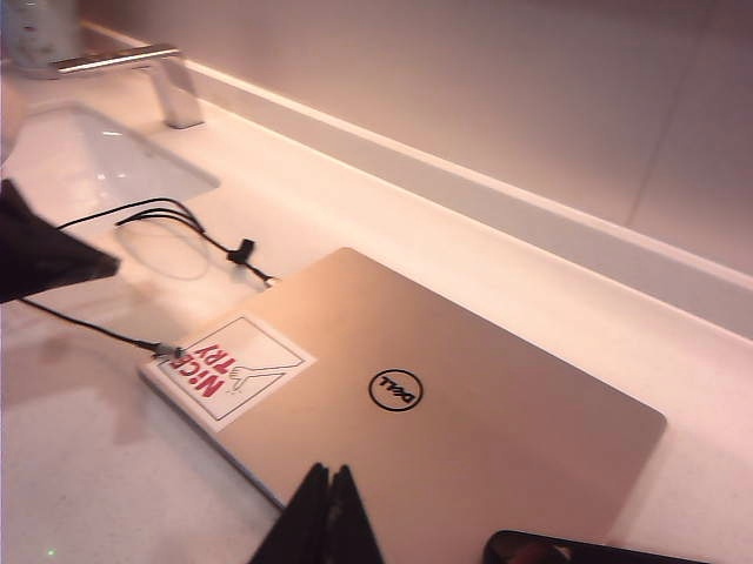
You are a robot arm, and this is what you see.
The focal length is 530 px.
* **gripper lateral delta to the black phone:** 74 millimeters to the right
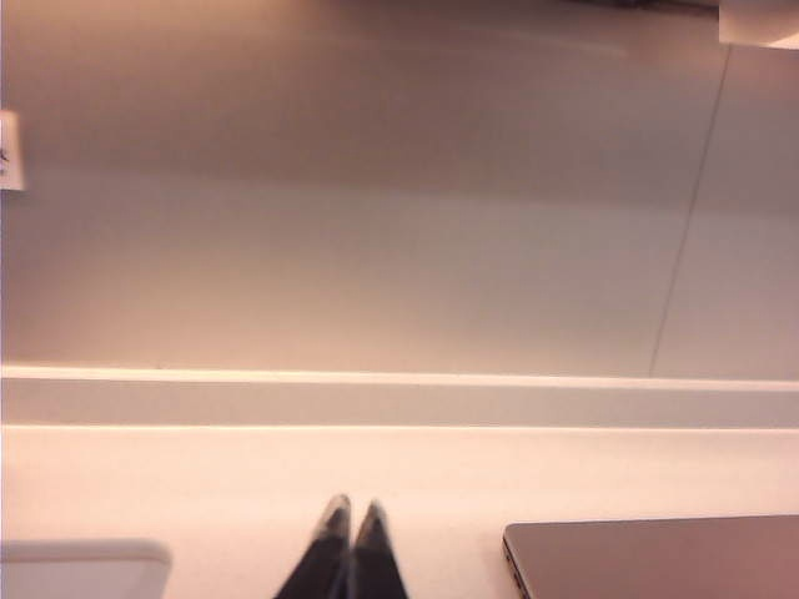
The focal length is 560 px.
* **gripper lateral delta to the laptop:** 209 millimeters to the right
